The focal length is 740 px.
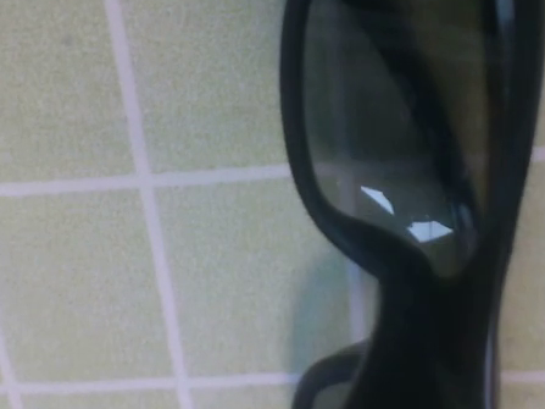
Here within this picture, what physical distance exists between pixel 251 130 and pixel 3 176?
57mm

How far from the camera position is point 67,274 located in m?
0.175

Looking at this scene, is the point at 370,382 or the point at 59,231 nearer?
the point at 370,382

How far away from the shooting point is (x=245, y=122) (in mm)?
158

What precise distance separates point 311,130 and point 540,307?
2.61 inches

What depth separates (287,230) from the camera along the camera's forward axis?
166 mm

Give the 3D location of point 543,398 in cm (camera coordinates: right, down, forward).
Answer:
(6.4, 4.6, 17.4)

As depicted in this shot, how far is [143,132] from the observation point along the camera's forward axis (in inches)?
6.32

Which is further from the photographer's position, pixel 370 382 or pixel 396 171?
pixel 396 171

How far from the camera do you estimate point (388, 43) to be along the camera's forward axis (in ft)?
0.457

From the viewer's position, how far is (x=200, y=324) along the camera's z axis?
174mm

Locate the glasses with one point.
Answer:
(412, 128)

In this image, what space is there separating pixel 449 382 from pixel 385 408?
11 mm

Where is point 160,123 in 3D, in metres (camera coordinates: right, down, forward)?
(-0.024, -0.017, 0.160)

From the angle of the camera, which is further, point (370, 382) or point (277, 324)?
point (277, 324)

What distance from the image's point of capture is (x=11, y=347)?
0.183 meters

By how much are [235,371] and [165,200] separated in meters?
0.045

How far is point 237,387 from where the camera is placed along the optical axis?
179 millimetres
